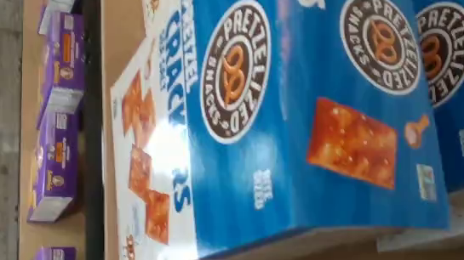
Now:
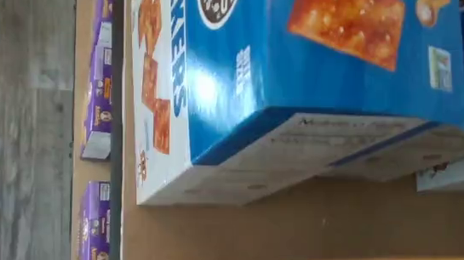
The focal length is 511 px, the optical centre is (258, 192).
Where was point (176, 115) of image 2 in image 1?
[178, 211]
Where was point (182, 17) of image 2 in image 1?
[183, 124]
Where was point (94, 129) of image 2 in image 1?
[45, 195]
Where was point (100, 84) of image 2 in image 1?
[52, 149]
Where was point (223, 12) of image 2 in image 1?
[234, 131]
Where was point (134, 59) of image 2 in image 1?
[117, 145]
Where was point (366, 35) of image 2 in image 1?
[369, 161]
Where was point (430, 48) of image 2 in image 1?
[417, 165]
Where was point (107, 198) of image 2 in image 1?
out of view
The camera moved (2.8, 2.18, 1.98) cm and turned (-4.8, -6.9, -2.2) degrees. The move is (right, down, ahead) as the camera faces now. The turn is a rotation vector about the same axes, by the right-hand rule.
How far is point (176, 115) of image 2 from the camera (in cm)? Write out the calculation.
Match in image 1: (178, 211)
Lens distortion: small
Without the rotation = (178, 211) rotated by (4.8, 6.9, 2.2) degrees = (240, 166)
Disparity in x = 240 − 176 = 64 px
Pixels from centre = 240 − 258 = -18 px
Depth = (focal length × move right − pixels from centre × move ahead) ÷ disparity = (511 × 2.8 − (-18) × 1.98) ÷ 64 = (1430.8 − (-35.64)) ÷ 64 = 1466.44 ÷ 64 = 22.9 cm
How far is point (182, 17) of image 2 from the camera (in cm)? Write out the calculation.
Match in image 1: (183, 124)
Lens distortion: small
Without the rotation = (183, 124) rotated by (4.8, 6.9, 2.2) degrees = (248, 79)
Disparity in x = 248 − 182 = 66 px
Pixels from centre = 248 − 258 = -10 px
Depth = (focal length × move right − pixels from centre × move ahead) ÷ disparity = (511 × 2.8 − (-10) × 1.98) ÷ 66 = (1430.8 − (-19.8)) ÷ 66 = 1450.6 ÷ 66 = 22.0 cm
